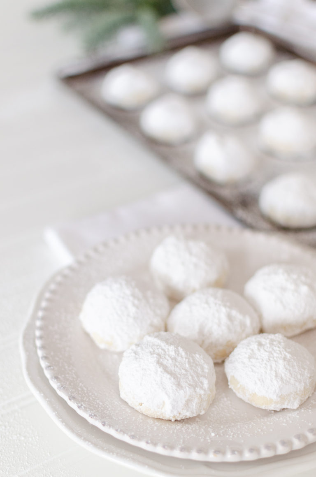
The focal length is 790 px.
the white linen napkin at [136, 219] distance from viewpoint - 52 centimetres
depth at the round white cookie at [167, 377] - 37 centimetres
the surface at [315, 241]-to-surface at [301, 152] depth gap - 9 centimetres
